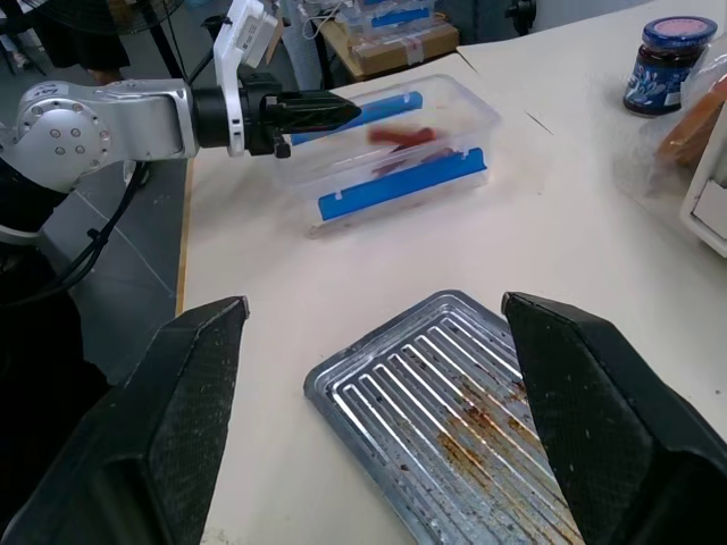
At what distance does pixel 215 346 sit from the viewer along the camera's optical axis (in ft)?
0.26

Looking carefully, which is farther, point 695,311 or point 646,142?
point 646,142

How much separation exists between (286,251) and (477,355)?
0.667 ft

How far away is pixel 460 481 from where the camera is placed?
24.6 centimetres

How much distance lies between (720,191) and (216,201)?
0.45 metres

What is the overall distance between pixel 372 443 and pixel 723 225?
27.5 centimetres

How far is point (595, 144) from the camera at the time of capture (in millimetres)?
447

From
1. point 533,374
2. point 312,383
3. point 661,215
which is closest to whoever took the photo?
point 533,374

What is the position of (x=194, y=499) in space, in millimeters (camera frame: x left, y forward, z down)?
(25, 68, 35)

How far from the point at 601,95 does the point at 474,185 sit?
22.2cm

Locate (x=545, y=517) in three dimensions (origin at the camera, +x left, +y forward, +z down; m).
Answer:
(-0.097, 0.228, 0.126)

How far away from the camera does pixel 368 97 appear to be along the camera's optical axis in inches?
18.75

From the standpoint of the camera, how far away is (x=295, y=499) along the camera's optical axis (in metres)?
0.26

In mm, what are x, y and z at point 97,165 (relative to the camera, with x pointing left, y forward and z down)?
(196, 335, -81)

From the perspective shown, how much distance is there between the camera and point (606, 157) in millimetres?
431

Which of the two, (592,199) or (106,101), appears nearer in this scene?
(106,101)

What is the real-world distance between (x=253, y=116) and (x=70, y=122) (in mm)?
132

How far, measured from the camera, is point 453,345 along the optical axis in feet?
1.01

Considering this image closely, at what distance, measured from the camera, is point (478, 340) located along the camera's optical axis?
307 millimetres

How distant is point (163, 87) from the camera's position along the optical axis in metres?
0.35

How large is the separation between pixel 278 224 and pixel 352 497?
274 mm

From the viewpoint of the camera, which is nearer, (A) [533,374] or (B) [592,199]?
(A) [533,374]

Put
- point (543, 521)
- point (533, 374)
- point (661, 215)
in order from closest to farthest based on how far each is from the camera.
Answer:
point (533, 374) < point (543, 521) < point (661, 215)
